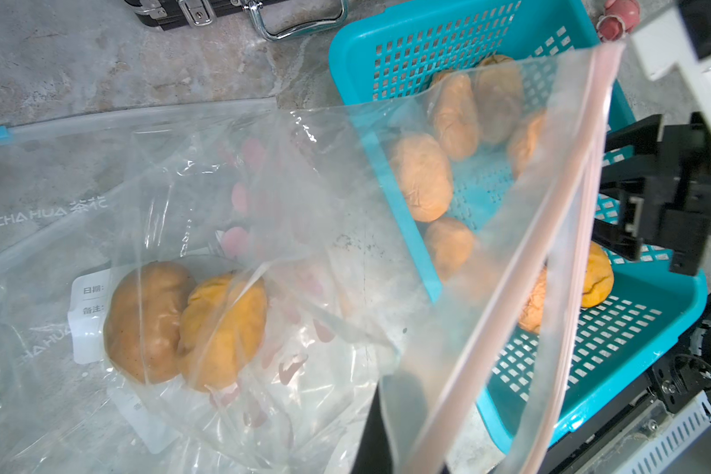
[request] To carry something from the small pink toy seen at (622, 18) over to the potato seen at (165, 285), which direction in the camera image does the arm travel, right or left?
[reply] left
[request] Is it false that the small pink toy seen at (622, 18) is closer to the camera than the potato seen at (165, 285)?
[reply] yes
[request] Reading the image line by line, starting at the top like a page of text, which of the small pink toy seen at (622, 18) or the potato seen at (165, 285) comes earlier?
[reply] the small pink toy
[request] After rotating the image 180 degrees, is the potato seen at (165, 285) on the right or left of the small pink toy seen at (622, 18)?
[reply] right
[request] Scanning the photo from top to bottom, which of the potato seen at (165, 285) or the small pink toy seen at (622, 18) would you reach last?
[reply] the potato
